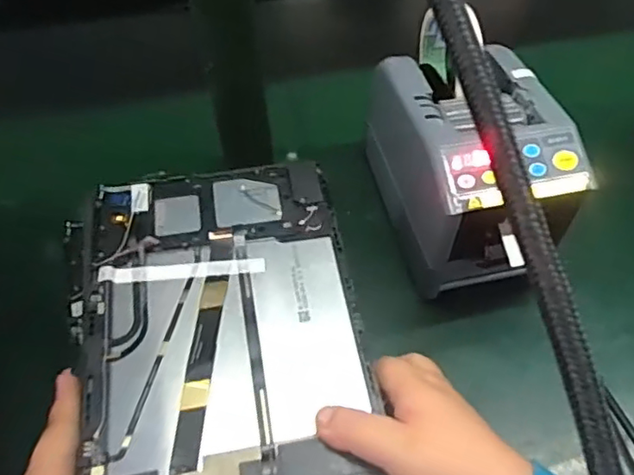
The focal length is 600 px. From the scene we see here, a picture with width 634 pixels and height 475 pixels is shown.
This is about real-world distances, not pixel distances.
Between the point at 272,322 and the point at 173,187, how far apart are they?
12.3cm

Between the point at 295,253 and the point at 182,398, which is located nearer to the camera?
the point at 182,398

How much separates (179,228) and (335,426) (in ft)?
0.544

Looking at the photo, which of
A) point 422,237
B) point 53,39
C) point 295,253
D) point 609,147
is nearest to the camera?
point 295,253

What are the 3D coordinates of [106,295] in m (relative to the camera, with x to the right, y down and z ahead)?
(-0.118, 0.034, 0.360)

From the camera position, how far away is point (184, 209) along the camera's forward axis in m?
0.400

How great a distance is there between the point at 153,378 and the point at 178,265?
7.3 cm

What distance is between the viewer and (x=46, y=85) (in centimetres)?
73.4

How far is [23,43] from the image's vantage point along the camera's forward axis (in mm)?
709

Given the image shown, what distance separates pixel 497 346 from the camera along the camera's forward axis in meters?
0.442

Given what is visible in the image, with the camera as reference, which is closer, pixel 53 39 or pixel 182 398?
pixel 182 398

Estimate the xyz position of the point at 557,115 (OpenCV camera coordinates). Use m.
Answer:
(0.168, -0.084, 0.409)

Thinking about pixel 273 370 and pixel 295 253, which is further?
pixel 295 253

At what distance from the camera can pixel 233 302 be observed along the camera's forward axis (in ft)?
1.158

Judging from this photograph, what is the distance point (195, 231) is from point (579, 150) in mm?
256

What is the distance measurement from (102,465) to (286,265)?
0.146 metres

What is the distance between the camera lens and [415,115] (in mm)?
415

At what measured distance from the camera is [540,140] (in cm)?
39.3

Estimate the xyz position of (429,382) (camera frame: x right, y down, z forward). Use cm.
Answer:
(6.0, 7.7, 31.0)

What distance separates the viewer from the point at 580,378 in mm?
83

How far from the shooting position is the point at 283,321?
0.345 m

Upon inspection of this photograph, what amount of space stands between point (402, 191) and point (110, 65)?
1.501 ft

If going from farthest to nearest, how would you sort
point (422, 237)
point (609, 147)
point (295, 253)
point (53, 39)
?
point (53, 39) → point (609, 147) → point (422, 237) → point (295, 253)
